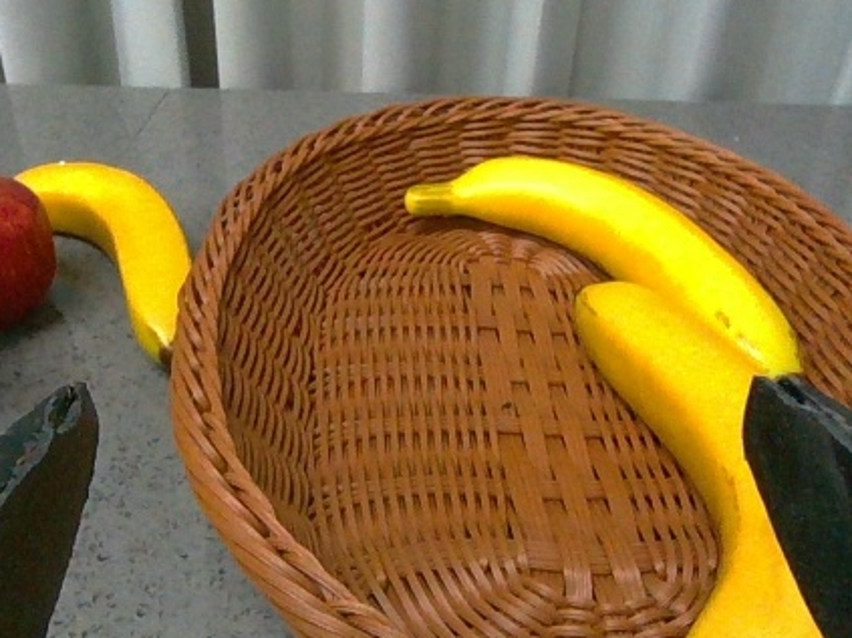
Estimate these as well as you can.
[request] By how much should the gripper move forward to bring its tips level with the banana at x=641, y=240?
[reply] 22.0 cm.
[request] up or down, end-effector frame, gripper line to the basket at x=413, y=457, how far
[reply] Down: 14.4 cm.
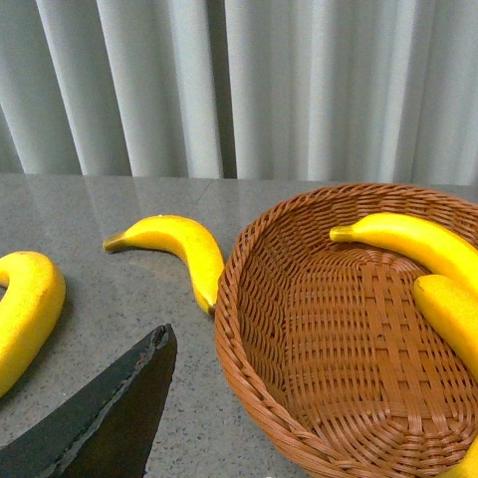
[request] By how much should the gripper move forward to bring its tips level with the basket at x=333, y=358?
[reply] 13.0 cm.
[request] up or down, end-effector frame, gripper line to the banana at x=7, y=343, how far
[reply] Down: 12.5 cm.
